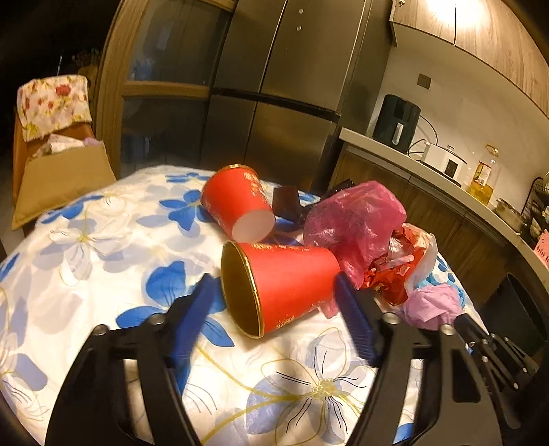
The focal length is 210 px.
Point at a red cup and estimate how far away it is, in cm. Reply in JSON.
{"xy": [233, 196], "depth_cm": 22.4}
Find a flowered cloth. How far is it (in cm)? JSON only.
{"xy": [113, 257], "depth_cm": 15.2}
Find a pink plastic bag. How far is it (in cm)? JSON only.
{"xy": [355, 222], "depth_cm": 17.6}
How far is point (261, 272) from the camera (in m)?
0.129
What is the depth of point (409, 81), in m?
0.909
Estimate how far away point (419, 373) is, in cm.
13.0
